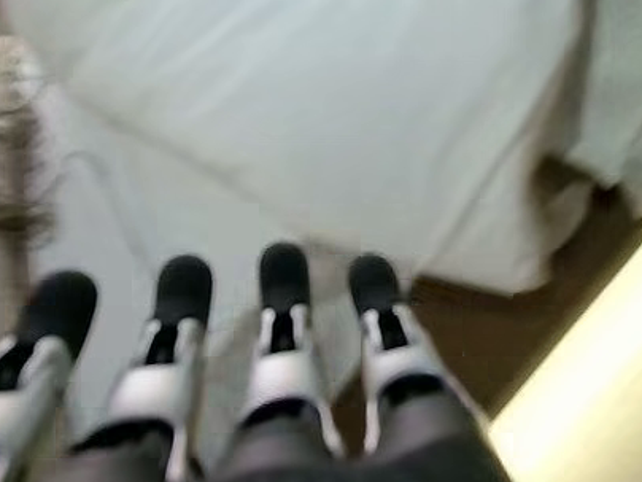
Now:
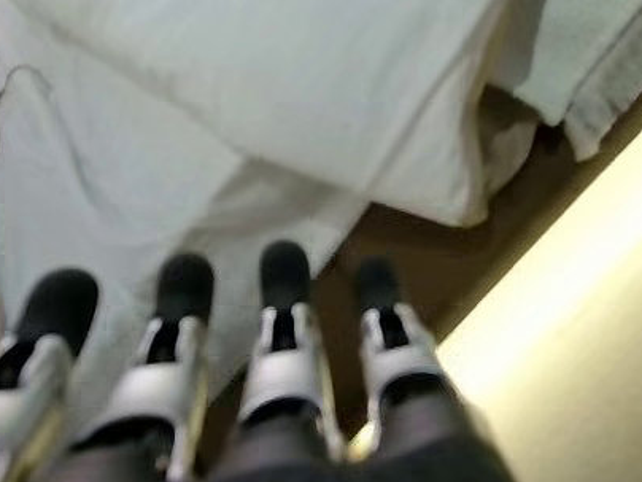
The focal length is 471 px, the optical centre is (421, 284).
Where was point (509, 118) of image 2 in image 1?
[563, 179]
